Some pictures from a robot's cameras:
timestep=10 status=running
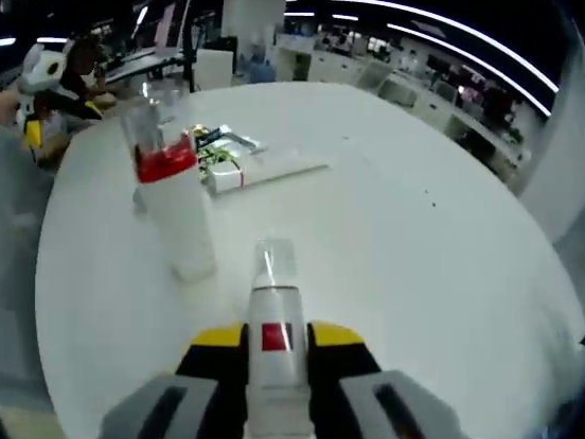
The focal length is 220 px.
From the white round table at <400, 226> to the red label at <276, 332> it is 24.9 centimeters.
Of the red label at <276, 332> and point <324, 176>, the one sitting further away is point <324, 176>.
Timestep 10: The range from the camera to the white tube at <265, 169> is 28.6 centimeters.
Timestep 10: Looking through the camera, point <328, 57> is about 230.7 centimeters away.
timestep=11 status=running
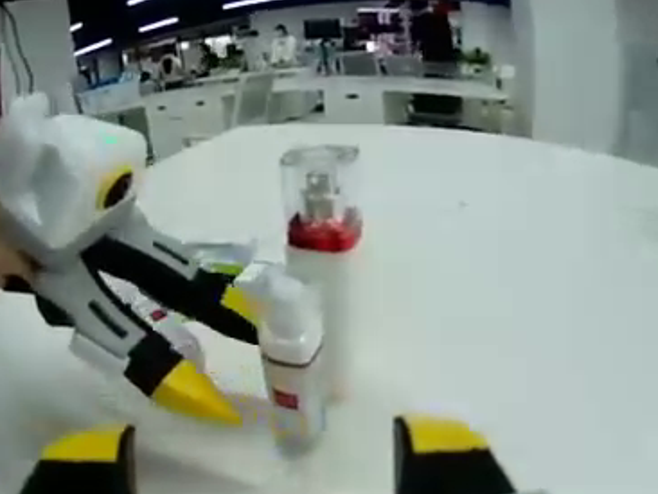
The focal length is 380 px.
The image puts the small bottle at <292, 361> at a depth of 17.5 centimeters.
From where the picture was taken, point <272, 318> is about 17.1 centimeters away.
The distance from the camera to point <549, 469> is 18.1 centimeters.
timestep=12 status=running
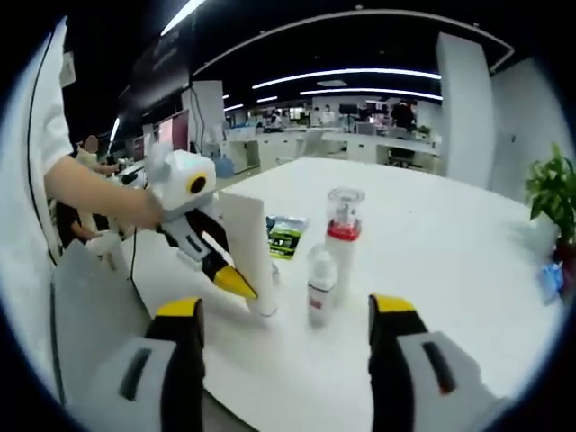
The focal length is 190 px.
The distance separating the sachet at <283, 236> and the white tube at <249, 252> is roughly 25.6 centimeters.
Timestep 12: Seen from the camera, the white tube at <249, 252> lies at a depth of 17.1 centimeters.
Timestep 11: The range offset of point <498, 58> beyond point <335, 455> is 469.1 centimeters.
